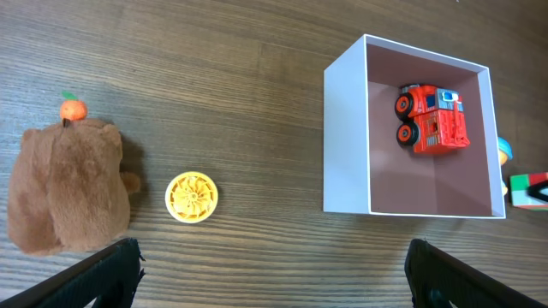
In standard image pixel coordinates, would the check x(the yellow disc @ 191,192) > x(the red toy @ 429,105) pass?
[A] no
[B] yes
[A] no
If the brown plush toy @ 71,188 tows the red toy @ 429,105 behind it, which way is the pair heading in the image, right or left?
[A] right
[B] left
[B] left
Which direction, left or right in the image, do you nudge the yellow disc @ 191,192 to move it nearer the brown plush toy @ 71,188?
[A] right
[B] left
[B] left
For a time-of-flight sensor at the lens, would the red toy @ 429,105 or the brown plush toy @ 71,188 return its echo earlier? Select the brown plush toy @ 71,188 or the red toy @ 429,105.
[A] the red toy
[B] the brown plush toy
[B] the brown plush toy
If a ripple spread out evenly in all directions from the camera, which object would it pass second, the red toy @ 429,105 or the brown plush toy @ 71,188?
[A] the brown plush toy
[B] the red toy
[B] the red toy
